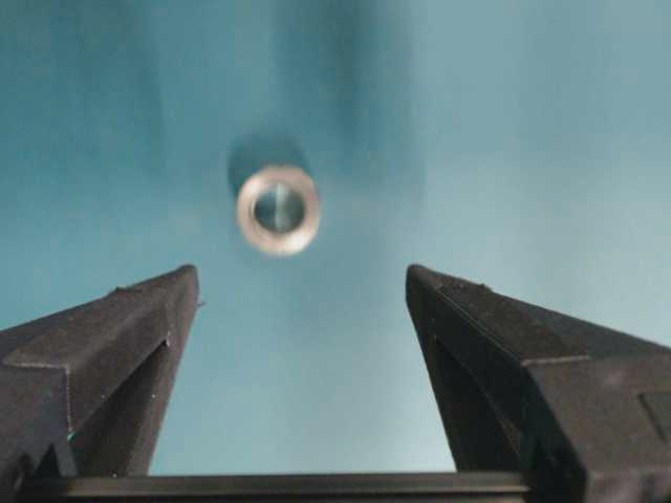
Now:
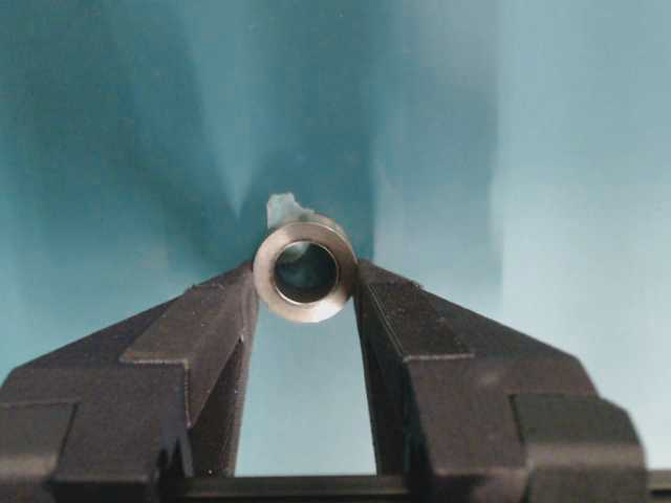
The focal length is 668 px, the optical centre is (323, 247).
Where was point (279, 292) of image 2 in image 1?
[259, 228]
